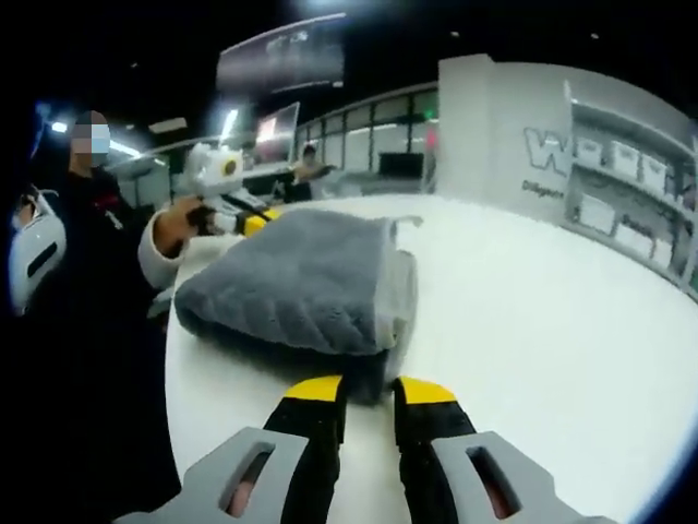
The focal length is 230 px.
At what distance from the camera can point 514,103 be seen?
5.484 ft

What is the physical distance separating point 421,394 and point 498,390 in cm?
8.2

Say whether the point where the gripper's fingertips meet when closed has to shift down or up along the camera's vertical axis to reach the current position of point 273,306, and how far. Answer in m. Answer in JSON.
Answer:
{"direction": "up", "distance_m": 0.037}

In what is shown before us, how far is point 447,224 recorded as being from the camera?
1.809ft

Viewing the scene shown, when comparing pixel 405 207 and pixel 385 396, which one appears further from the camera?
pixel 405 207

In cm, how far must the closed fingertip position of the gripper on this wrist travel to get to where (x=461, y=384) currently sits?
5.8

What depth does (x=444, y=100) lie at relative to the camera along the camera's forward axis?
2.153 meters

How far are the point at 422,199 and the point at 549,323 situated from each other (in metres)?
0.918

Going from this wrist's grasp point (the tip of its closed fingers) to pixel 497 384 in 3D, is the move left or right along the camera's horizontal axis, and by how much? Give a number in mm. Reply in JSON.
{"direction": "right", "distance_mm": 82}

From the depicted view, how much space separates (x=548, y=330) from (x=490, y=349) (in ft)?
0.275

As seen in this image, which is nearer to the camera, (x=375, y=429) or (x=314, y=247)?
(x=375, y=429)

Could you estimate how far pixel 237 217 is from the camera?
25.6 cm

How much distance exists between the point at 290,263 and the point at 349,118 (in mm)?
5277

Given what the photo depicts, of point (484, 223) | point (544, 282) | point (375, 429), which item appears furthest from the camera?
point (484, 223)

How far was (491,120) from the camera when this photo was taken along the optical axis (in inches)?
74.59

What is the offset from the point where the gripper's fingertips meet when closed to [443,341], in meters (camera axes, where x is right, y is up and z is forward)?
(0.053, -0.001, 0.046)

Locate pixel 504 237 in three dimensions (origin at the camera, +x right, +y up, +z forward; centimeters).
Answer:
(33.8, 8.1, 47.8)

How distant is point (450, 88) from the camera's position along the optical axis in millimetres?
2020

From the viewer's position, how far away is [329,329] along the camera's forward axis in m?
0.106

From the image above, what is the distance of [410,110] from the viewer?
10.498ft

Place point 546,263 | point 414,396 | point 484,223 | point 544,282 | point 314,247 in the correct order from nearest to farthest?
point 414,396 → point 314,247 → point 544,282 → point 546,263 → point 484,223

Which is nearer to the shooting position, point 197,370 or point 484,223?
point 197,370

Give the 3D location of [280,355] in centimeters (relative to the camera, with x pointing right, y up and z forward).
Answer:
(-6.0, -6.1, 15.3)

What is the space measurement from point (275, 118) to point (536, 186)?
2.538 meters

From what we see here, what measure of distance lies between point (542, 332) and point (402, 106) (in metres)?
4.308

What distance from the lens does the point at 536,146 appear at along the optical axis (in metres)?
1.714

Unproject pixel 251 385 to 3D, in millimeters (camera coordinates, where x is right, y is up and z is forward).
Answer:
(-74, -75, 126)
